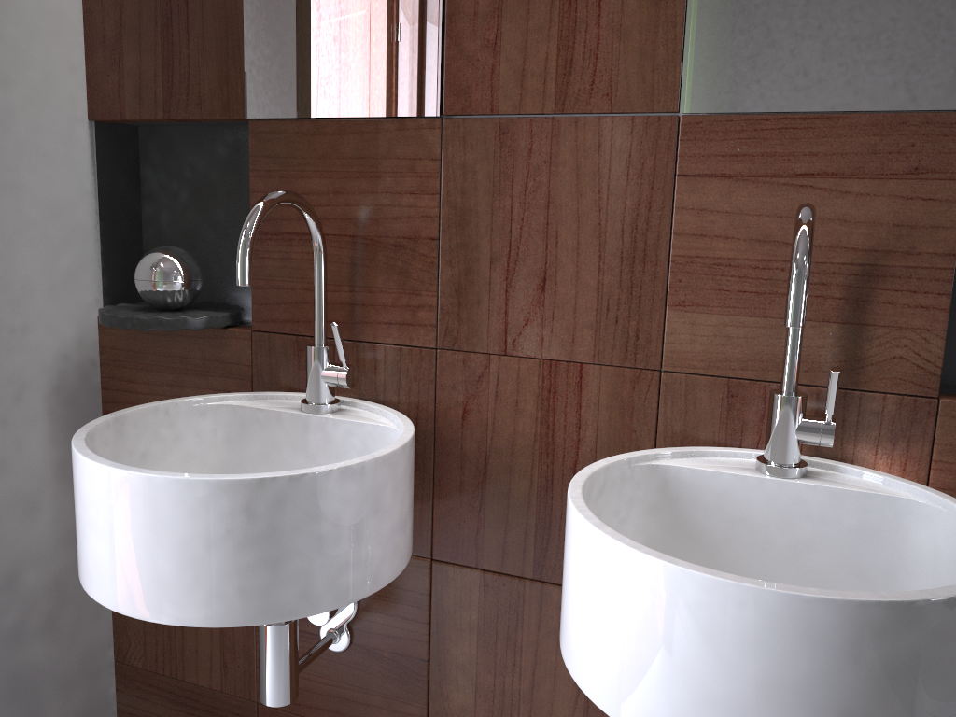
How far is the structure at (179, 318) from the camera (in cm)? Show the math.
Opposite edges: (98, 316), (242, 316)
Actual span ≈ 23.3 cm
Span in pixels = 242 − 98 = 144 px
Focal length ≈ 830 px
Depth = focal length × actual span / span in pixels = 830 × 23.3 / 144 = 134.3 cm
